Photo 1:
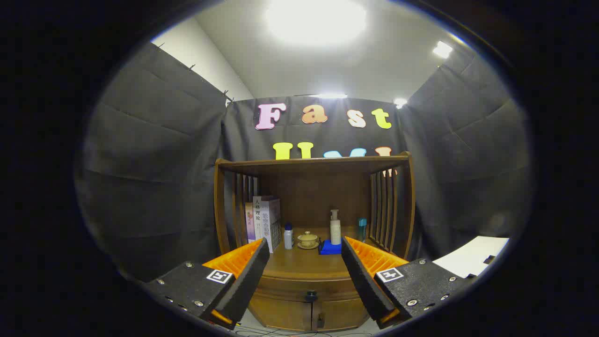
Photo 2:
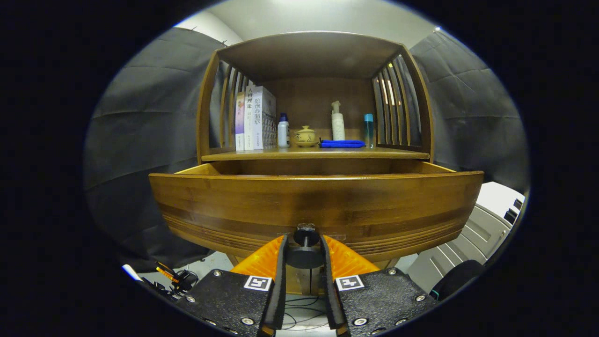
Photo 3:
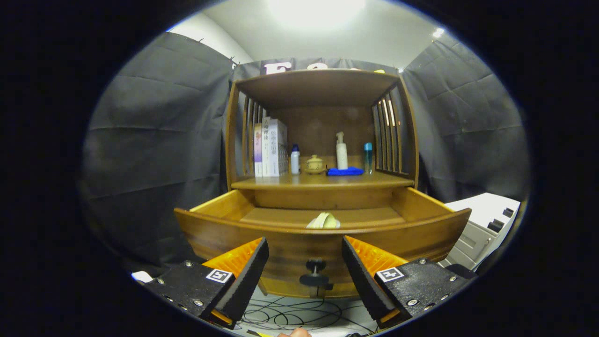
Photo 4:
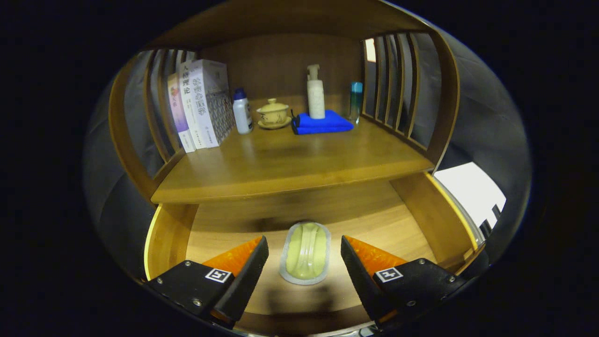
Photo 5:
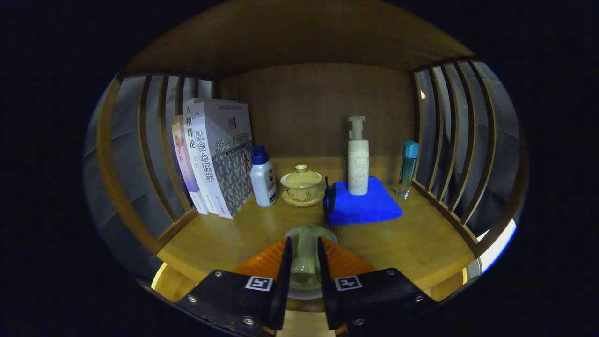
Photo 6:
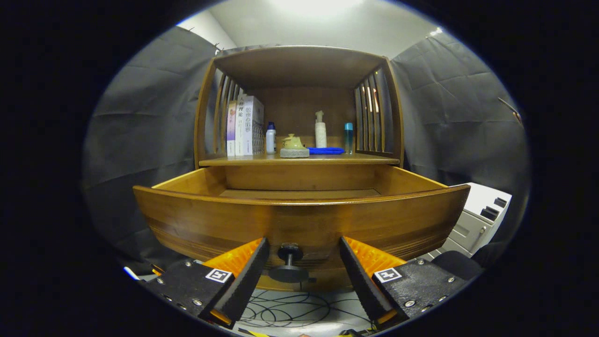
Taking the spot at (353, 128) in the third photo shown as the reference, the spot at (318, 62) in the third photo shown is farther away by 39.1 cm.
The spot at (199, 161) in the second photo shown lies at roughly 30.6 cm from the camera.
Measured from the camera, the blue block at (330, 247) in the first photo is 54.5 cm away.
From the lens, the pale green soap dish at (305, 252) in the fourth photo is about 19.8 cm away.
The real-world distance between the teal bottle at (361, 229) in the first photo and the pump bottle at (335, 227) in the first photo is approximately 11.6 cm.
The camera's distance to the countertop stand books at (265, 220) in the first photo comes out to 53.8 cm.
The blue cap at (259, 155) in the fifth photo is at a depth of 27.3 cm.
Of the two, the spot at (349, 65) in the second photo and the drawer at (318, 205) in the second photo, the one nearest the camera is the drawer at (318, 205) in the second photo.
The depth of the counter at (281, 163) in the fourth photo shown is 24.6 cm.
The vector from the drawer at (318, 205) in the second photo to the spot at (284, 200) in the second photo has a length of 3.4 cm.
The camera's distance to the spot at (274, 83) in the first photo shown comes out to 212.0 cm.
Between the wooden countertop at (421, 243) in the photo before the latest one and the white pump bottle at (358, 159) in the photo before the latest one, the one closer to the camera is the wooden countertop.
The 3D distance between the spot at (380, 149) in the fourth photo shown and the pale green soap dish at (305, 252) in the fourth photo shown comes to 25.5 cm.
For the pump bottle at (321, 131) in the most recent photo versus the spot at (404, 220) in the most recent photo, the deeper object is the pump bottle at (321, 131) in the most recent photo.
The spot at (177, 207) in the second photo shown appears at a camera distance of 17.2 cm.
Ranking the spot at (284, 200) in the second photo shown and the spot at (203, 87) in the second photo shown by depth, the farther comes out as the spot at (203, 87) in the second photo shown.
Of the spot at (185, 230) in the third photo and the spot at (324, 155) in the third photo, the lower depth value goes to the spot at (185, 230) in the third photo.
